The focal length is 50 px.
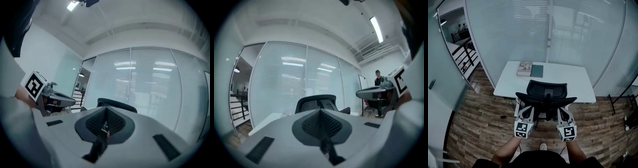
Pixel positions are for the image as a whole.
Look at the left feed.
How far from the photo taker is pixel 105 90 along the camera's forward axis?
1087mm

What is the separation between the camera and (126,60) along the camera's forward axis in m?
1.036

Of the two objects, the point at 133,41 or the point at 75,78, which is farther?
the point at 75,78

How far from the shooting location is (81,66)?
2058 millimetres

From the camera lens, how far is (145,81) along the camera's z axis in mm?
731

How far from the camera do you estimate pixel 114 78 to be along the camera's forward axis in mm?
1066

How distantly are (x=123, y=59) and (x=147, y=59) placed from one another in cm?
51.9

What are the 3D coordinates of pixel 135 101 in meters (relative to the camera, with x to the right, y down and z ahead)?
(0.509, 0.309, 0.738)

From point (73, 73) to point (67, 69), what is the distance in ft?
0.998

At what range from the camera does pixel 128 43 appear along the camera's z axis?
111.3 cm

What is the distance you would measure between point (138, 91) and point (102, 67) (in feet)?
3.413

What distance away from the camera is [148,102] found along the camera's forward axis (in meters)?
0.621

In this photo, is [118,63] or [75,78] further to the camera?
[75,78]

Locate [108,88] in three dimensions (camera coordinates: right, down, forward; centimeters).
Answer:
(8.1, 11.0, 106.5)

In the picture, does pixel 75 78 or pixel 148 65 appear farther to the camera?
pixel 75 78

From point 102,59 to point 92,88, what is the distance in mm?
935

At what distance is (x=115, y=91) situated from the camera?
975mm
